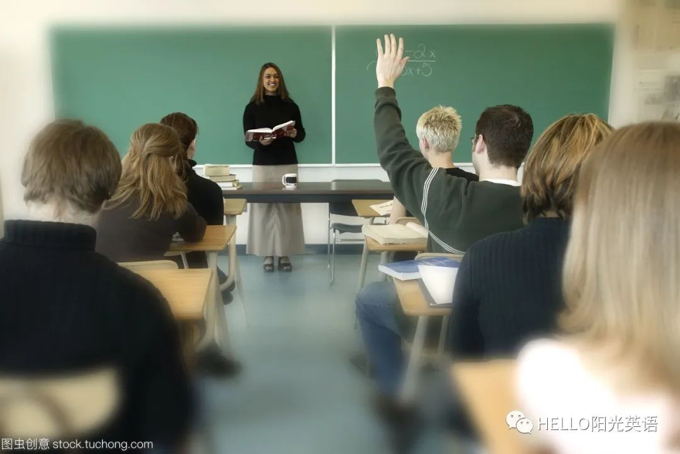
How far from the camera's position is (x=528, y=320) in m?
1.30

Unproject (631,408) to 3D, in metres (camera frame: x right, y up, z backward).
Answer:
(0.39, -0.24, -0.76)

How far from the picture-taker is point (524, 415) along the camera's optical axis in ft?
2.78

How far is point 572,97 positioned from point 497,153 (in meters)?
3.52

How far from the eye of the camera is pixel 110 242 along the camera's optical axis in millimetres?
2230

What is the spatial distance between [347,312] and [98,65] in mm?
3043

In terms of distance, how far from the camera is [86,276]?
1049mm

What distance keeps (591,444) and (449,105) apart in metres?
4.40

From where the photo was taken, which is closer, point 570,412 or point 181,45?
point 570,412

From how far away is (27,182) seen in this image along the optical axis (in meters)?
1.15

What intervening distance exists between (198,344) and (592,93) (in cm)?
420

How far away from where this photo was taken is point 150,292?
110 cm

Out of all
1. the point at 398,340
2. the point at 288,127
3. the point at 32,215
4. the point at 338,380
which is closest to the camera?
the point at 32,215

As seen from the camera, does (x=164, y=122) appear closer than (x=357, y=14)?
Yes

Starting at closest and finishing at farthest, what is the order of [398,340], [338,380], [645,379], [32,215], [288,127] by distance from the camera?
[645,379]
[32,215]
[398,340]
[338,380]
[288,127]

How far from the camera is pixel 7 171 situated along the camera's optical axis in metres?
4.81

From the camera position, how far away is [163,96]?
16.0 ft

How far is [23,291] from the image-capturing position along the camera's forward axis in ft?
3.36

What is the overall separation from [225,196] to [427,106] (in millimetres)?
2047

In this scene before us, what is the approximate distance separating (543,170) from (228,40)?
3.96m

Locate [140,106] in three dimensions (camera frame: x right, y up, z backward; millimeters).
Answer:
(-1701, 1027, -4875)

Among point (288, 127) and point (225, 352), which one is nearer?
point (225, 352)

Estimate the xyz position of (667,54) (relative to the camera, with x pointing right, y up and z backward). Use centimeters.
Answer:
(279, 147, -486)
